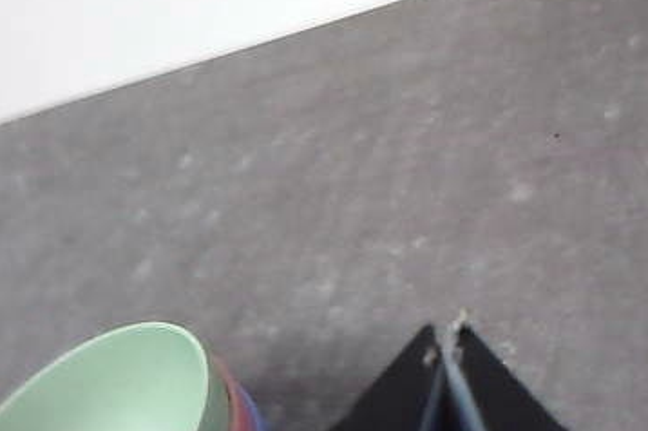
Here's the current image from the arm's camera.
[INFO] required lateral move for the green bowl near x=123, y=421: left
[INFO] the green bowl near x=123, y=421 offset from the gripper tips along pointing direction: 24cm
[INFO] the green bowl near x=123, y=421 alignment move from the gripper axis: left: 17cm / down: 20cm
